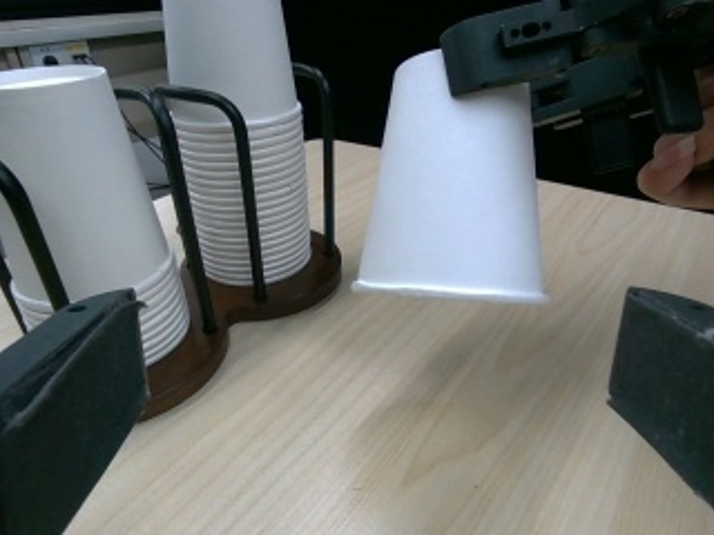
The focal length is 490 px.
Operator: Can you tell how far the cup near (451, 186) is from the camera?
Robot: Looks like 16.9 centimetres.
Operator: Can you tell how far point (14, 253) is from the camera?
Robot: Looks like 19.7 centimetres.
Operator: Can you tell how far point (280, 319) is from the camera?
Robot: Looks like 28.5 centimetres.
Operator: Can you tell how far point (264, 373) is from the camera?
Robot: Looks like 24.8 centimetres.
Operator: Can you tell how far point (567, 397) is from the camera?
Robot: Looks like 23.7 centimetres.
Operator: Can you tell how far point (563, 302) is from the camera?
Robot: Looks like 30.6 centimetres.
